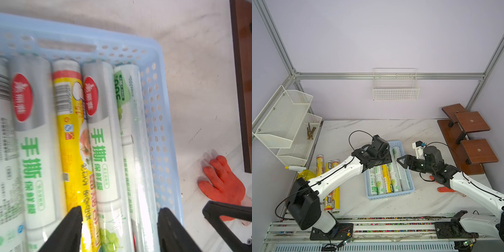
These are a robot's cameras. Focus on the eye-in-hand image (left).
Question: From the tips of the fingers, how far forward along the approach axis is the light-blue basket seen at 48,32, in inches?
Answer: 4.7 in.

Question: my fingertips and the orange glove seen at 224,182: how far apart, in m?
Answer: 0.369 m.

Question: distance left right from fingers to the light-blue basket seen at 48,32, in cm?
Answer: 7.5 cm left.

